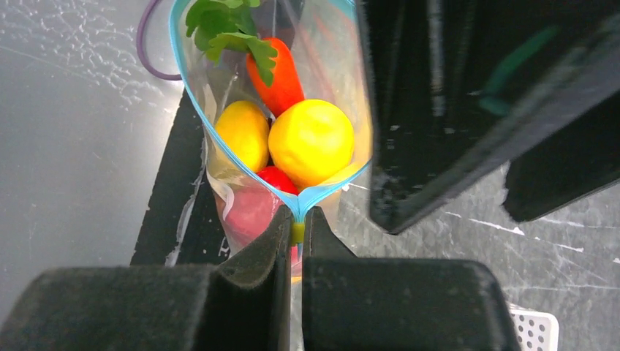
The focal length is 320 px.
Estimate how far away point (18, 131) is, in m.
0.391
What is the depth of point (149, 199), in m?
0.409
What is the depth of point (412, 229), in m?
0.469
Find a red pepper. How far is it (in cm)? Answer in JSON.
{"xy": [272, 172], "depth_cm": 26.1}
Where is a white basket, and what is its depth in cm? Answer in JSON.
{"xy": [537, 325], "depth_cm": 42.5}
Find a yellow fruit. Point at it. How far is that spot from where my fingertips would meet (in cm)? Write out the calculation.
Where the fingertips would meet: at (303, 214), depth ≈ 14.9 cm
Yellow fruit: at (311, 134), depth ≈ 25.3 cm
Ahead = object depth - fingertip depth = 25.3 - 14.9 = 10.4 cm
Right of the fingertips ≈ 0.2 cm
Down from the fingertips ≈ -5.0 cm
Straight-line distance = sqrt(ahead^2 + right^2 + down^2) = sqrt(10.4^2 + 0.2^2 + (-5.0)^2) = 11.5 cm
